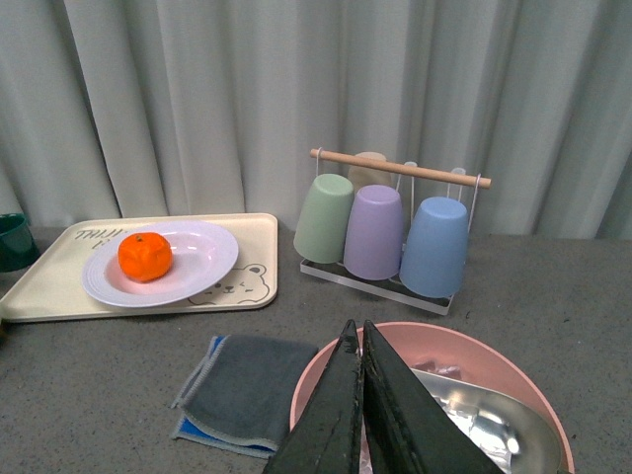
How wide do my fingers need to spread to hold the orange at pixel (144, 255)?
The true width of the orange at pixel (144, 255) is 7.6 cm.
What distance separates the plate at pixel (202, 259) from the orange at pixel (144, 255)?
The orange at pixel (144, 255) lies at a distance from the plate at pixel (202, 259) of about 10.2 cm.
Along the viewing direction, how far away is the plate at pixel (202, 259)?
The plate at pixel (202, 259) has a depth from the camera of 64.6 cm.
